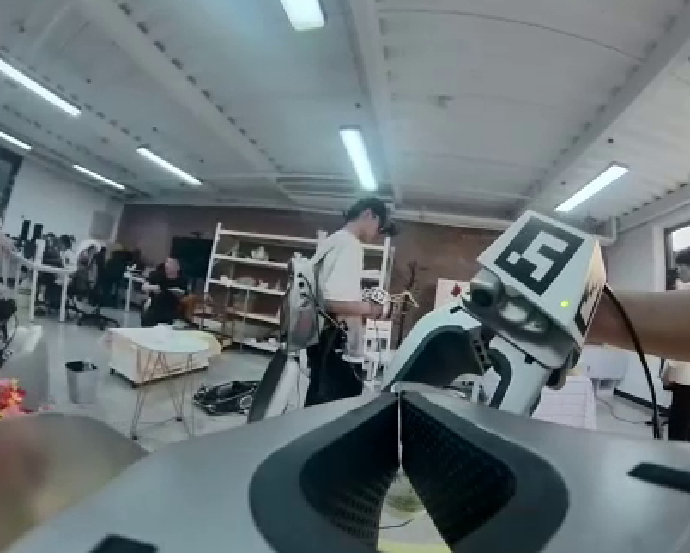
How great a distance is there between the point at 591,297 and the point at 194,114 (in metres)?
3.586

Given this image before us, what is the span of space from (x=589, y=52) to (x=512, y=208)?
309.2 cm

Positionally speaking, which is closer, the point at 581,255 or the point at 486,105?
the point at 581,255

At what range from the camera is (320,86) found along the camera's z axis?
2153mm

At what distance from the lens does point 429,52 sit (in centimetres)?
149.8

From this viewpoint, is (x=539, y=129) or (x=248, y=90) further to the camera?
(x=248, y=90)

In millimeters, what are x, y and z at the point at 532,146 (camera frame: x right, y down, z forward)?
(1986, -1431, 2153)

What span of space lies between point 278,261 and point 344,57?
3457mm

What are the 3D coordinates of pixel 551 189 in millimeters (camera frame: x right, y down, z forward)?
(2622, -1131, 2573)

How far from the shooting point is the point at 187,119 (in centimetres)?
293.1

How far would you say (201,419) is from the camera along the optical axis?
1.908 m

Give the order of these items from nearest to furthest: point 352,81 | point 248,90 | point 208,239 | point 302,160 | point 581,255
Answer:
point 581,255
point 352,81
point 248,90
point 302,160
point 208,239

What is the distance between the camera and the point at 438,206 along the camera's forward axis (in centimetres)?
420.9

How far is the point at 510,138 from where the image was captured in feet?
7.083

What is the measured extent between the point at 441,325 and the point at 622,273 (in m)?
5.188

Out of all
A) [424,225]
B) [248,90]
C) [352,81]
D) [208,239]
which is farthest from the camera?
[208,239]

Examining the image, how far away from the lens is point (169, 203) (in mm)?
5152

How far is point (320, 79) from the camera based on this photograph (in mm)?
2064

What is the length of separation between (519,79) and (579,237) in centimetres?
234.7

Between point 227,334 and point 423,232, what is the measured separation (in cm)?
376.2

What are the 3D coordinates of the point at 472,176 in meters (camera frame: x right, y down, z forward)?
(1.724, -1.402, 3.135)

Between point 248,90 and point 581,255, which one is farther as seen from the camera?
point 248,90

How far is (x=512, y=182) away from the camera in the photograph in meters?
3.013
